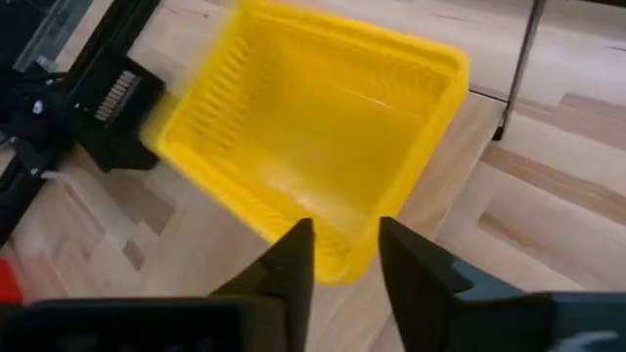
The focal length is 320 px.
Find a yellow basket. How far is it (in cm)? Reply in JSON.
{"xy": [314, 137], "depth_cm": 22.9}
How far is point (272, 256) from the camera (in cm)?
7.5
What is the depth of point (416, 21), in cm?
28.0
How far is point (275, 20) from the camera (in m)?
0.202
